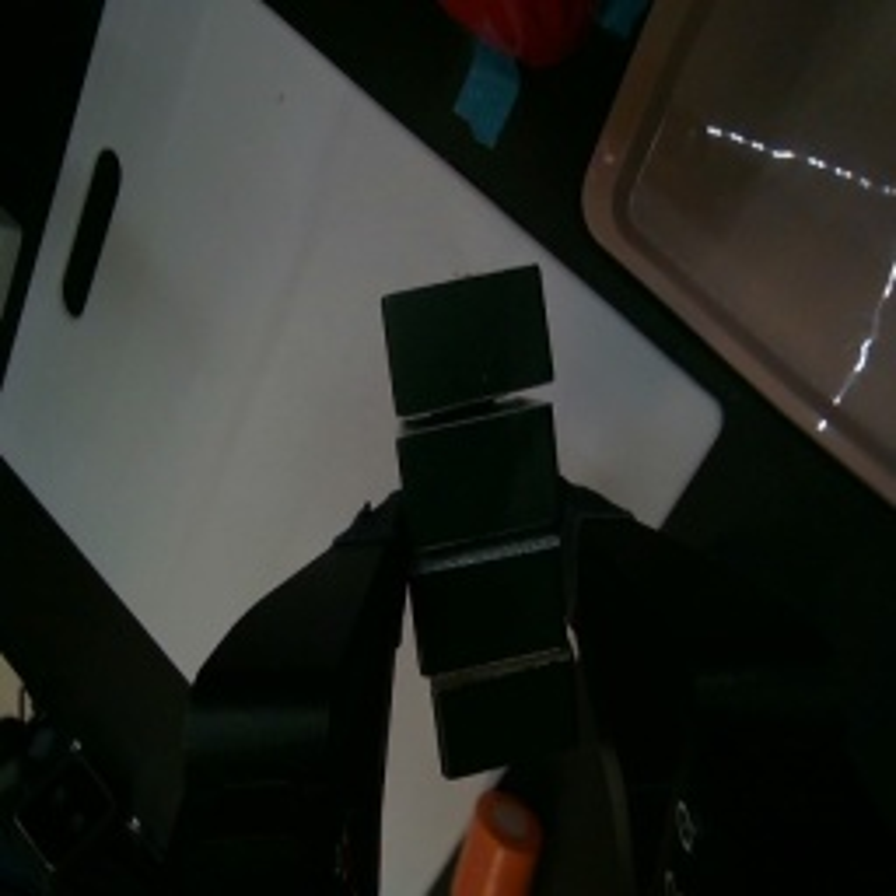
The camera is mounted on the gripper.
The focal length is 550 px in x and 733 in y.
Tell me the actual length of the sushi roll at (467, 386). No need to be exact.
3 cm.
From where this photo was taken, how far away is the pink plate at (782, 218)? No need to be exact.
22 cm.
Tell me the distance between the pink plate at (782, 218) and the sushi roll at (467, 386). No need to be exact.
18 cm.
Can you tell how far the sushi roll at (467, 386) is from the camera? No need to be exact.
12 cm.
